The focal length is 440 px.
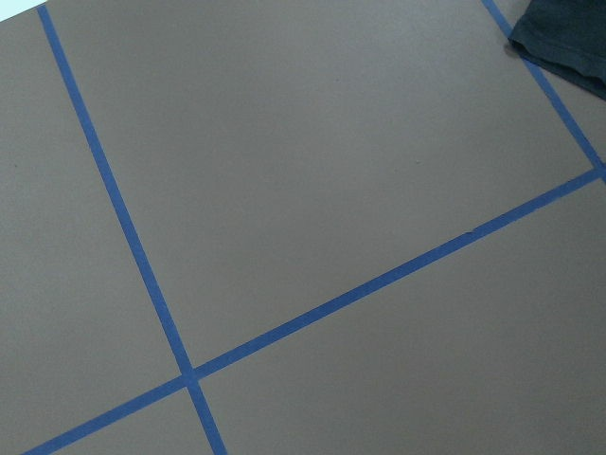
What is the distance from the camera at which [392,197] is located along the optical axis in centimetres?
39.2

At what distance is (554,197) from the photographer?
0.388 m

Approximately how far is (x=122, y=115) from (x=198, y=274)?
0.560 ft

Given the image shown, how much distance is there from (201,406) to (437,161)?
0.959 feet

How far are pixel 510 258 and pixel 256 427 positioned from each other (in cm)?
25.5

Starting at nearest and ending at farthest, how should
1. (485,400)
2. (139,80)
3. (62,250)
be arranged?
(485,400), (62,250), (139,80)

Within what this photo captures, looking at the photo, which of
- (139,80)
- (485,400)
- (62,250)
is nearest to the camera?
(485,400)

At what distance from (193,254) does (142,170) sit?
0.094 metres

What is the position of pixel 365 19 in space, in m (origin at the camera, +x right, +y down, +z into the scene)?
(0.060, -0.206, 0.431)

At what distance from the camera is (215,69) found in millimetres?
424

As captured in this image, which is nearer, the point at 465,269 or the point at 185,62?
the point at 465,269

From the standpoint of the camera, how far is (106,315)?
0.377 metres

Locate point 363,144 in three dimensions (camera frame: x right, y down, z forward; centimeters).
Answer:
(5.5, -7.8, 40.3)

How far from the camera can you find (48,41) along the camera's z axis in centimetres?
43.6

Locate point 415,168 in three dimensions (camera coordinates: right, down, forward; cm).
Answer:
(10.1, -5.6, 39.7)

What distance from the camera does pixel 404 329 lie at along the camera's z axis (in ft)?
1.205

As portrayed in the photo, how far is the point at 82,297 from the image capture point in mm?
381

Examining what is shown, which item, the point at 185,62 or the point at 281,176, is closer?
the point at 281,176

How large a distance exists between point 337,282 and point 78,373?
0.756 feet

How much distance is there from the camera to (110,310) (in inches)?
14.88

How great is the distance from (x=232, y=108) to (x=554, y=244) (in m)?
0.312

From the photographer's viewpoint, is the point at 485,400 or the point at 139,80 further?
the point at 139,80

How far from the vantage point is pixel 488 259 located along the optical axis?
0.378m
